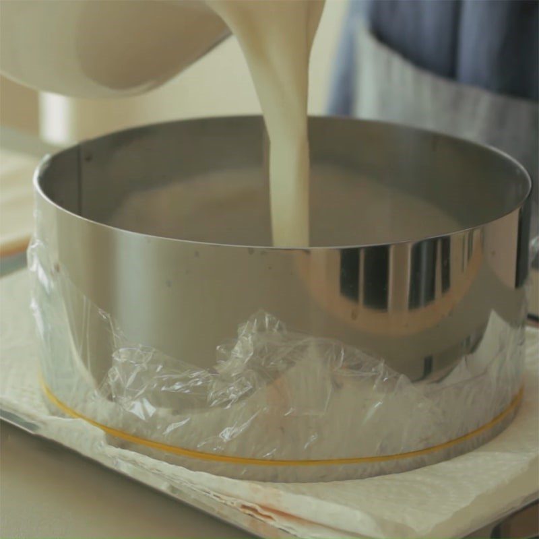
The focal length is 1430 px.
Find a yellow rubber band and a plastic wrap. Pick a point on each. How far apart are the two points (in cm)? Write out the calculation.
Yellow rubber band: pixel (280, 463), depth ~ 52.2 cm
Plastic wrap: pixel (267, 395), depth ~ 51.2 cm
Gap across the image ~ 2.6 cm
Depth gap = 52.2 - 51.2 = 1.0 cm
Total distance = sqrt(gap across the image**2 + depth gap**2) = sqrt(2.6**2 + 1.0**2) = 2.8 cm
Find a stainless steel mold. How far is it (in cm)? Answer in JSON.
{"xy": [298, 282], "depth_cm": 49.7}
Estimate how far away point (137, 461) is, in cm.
51.6
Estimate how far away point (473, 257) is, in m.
0.520
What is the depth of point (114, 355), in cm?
52.9
